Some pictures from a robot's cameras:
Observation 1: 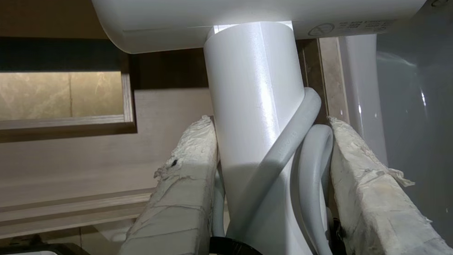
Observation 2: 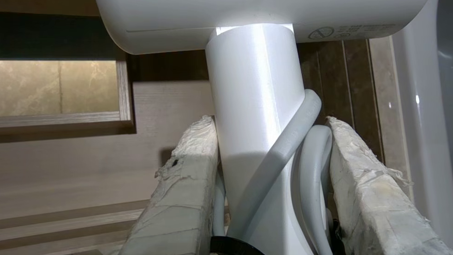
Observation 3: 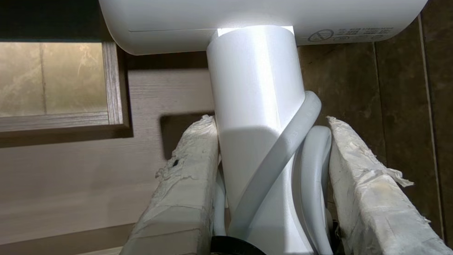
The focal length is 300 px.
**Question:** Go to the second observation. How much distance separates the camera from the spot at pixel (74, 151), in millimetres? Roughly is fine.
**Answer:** about 637 mm

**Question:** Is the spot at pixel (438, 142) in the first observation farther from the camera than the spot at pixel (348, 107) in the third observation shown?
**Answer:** yes

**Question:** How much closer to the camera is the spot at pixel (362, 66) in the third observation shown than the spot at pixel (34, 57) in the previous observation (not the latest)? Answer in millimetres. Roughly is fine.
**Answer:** 189 mm

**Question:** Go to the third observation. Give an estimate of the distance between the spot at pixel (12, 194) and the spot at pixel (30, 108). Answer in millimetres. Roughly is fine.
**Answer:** about 142 mm

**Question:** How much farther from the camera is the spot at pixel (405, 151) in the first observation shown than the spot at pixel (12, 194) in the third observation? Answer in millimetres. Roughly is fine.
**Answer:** 530 mm

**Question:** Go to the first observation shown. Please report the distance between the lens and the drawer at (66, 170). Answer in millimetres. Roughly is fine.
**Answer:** about 739 mm

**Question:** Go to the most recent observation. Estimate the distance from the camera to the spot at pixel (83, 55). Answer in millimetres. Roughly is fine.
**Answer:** about 552 mm

